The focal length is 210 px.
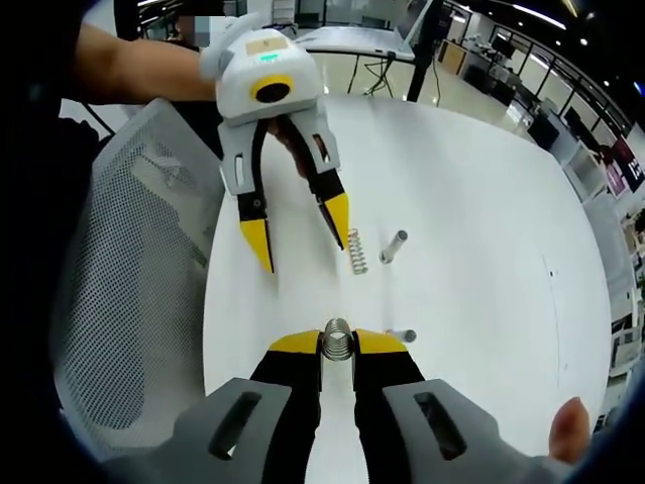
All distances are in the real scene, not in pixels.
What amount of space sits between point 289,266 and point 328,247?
0.051 meters

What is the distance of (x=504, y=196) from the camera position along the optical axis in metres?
0.308

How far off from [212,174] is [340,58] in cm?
312.8

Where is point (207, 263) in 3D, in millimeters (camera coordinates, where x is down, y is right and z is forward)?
(30, -164, 274)

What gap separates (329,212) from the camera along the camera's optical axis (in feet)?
0.576

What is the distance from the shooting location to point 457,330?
0.204 meters

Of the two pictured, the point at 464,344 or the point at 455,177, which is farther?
the point at 455,177

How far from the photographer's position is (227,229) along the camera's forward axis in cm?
25.9

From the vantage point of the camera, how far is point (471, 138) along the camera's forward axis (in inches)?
15.19

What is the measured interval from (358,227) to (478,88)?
516.4 cm

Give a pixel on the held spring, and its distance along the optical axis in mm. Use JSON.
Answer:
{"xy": [339, 341], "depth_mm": 114}

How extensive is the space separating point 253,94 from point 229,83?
18mm

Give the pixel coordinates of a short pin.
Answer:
(402, 334)

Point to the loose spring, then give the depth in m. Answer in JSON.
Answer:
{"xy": [356, 250], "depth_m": 0.248}

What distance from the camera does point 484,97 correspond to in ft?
8.512

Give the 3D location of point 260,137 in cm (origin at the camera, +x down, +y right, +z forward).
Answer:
(-8.7, -5.2, 15.9)

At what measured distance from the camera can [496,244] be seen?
259mm

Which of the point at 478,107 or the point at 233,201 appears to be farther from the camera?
the point at 478,107

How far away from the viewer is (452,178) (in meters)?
0.315

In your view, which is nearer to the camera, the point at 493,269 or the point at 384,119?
the point at 493,269
